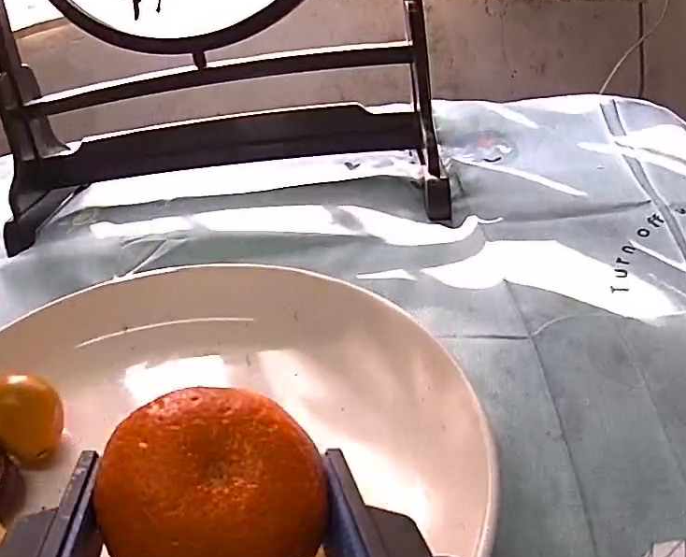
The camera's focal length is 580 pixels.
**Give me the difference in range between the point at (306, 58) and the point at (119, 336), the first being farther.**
0.134 m.

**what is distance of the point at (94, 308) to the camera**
Close to 0.285 m.

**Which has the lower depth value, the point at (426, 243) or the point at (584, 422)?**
The point at (584, 422) sits closer.

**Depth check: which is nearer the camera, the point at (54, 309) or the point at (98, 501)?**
the point at (98, 501)

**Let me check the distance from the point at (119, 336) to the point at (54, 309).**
Approximately 0.038 m.

